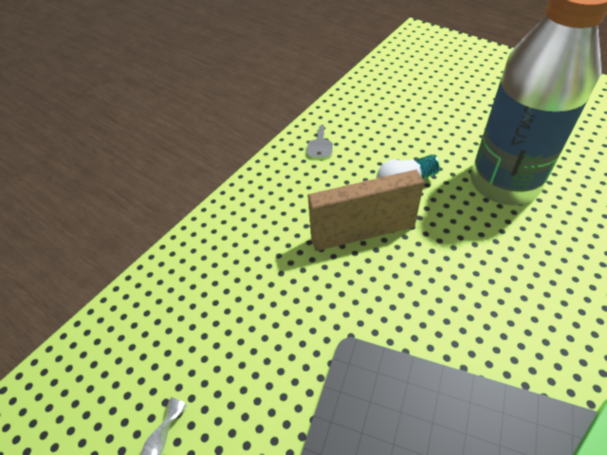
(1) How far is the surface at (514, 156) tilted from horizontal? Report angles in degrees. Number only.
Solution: 90
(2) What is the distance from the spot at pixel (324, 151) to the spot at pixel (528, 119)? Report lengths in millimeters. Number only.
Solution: 159
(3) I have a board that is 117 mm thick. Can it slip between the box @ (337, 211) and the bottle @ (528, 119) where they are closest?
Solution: No
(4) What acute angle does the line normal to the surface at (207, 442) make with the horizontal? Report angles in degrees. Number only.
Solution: 90
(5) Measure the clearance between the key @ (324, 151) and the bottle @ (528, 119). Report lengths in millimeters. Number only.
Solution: 113
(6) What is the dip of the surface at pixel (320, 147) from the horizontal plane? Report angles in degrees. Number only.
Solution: 1
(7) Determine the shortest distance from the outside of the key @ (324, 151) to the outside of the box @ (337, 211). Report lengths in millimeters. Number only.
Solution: 75
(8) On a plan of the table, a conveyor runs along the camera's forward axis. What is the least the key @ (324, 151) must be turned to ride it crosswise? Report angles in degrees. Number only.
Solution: 84
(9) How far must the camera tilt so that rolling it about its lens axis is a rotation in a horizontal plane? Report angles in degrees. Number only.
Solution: 38
